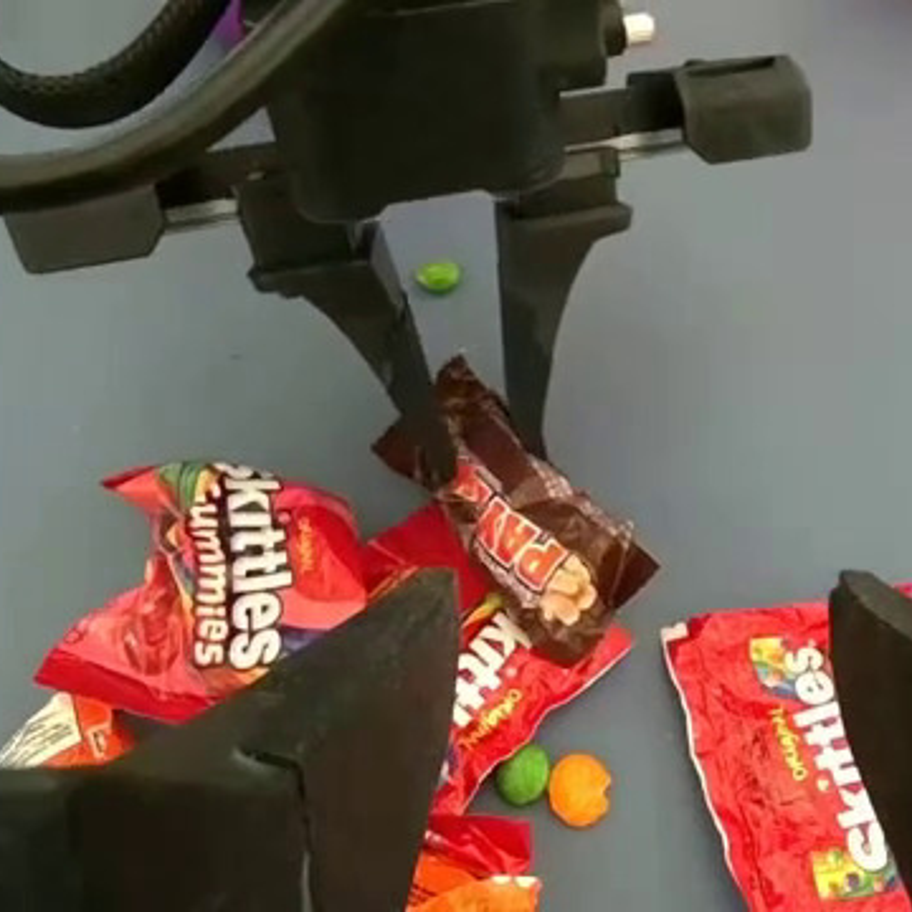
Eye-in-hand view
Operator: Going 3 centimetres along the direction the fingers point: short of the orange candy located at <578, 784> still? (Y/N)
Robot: Y
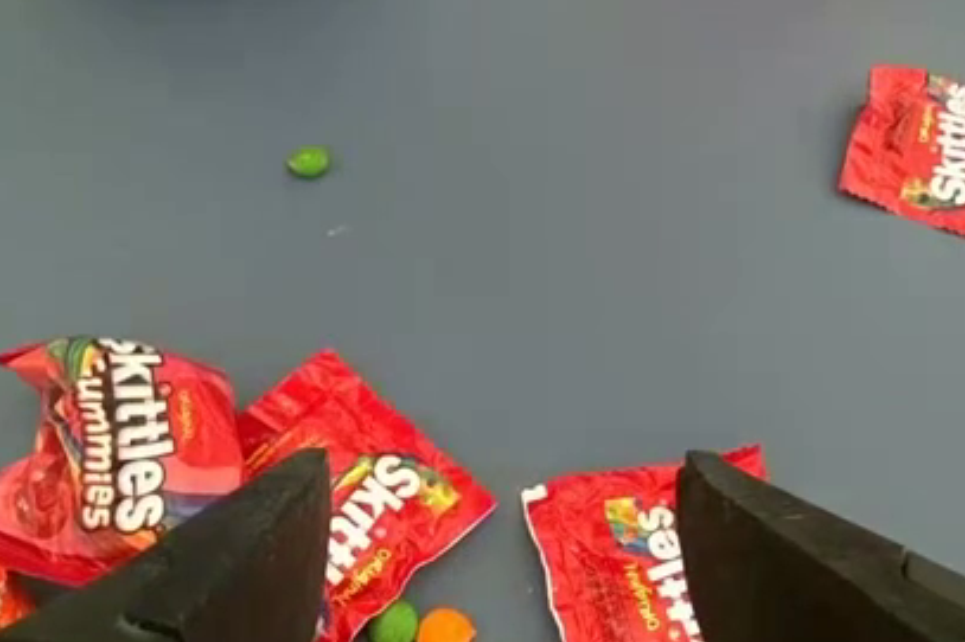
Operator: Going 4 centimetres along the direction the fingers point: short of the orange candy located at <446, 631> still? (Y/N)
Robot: Y
